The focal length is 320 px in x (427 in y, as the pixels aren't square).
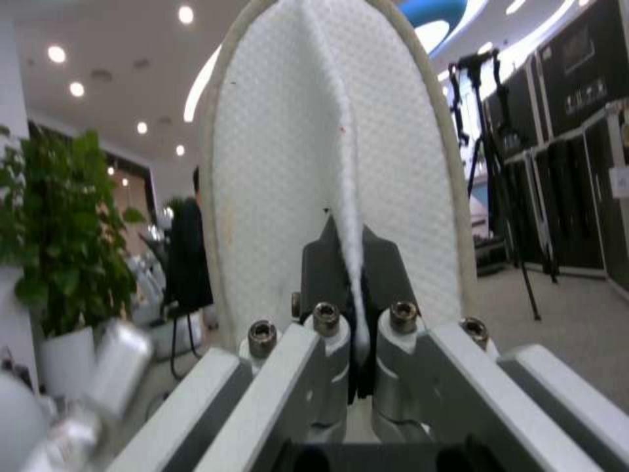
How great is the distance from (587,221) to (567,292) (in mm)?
403

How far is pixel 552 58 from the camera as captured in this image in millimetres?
2169

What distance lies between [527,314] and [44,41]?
5326mm

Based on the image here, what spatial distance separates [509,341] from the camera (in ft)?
4.510

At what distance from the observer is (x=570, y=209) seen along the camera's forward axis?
6.509 ft

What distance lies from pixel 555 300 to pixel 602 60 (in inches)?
44.51

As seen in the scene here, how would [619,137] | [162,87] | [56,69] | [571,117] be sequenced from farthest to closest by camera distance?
[162,87]
[56,69]
[571,117]
[619,137]

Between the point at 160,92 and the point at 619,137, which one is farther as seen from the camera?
the point at 160,92

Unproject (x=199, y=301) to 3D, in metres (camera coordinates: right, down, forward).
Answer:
(-0.854, 0.370, 2.292)

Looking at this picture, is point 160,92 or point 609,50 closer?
point 609,50

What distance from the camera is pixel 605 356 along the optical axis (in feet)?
3.538

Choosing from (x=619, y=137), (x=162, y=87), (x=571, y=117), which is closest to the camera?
(x=619, y=137)

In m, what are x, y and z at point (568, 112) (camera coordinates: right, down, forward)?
(1.707, -0.619, 2.078)

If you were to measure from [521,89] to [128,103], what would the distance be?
5.434m

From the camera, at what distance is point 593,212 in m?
1.737

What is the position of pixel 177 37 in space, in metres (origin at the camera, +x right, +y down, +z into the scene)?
(-1.883, -2.026, 4.240)

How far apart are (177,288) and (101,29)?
3.135 metres

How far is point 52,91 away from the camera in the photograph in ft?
14.630

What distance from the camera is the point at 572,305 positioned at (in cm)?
154.4

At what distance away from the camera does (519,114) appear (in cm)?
249.8

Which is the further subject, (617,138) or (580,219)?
(580,219)

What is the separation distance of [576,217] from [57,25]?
5.299m

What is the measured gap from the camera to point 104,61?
13.959ft
